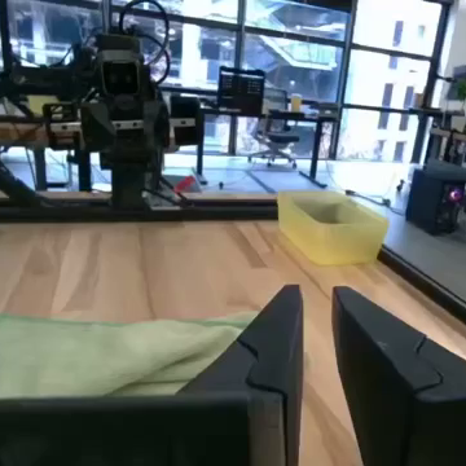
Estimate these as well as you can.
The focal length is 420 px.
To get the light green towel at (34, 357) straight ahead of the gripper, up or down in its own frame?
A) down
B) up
A
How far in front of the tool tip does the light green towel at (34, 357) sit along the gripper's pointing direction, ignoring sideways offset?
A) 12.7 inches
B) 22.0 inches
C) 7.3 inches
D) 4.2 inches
C
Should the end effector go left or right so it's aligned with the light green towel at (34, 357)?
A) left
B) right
A
